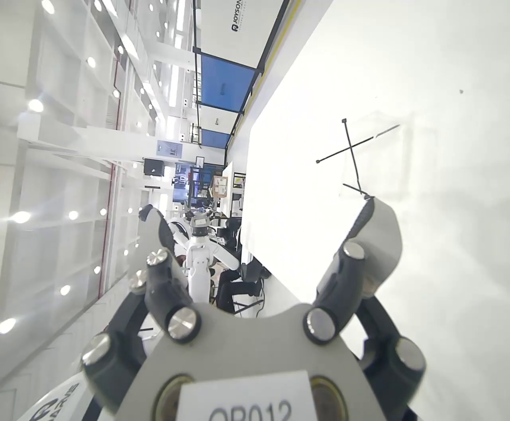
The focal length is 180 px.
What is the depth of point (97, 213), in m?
4.717
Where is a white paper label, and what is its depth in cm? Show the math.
Location: (280, 396)
Edge pixels: (180, 395), (311, 395)
Span in the image = 311 - 180 = 131 px
Real span ~ 3.2 cm
Depth = focal length * real span / span in the image = 180 * 3.2 / 131 = 4.4 cm
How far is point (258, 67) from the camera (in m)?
2.716
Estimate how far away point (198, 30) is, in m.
2.410
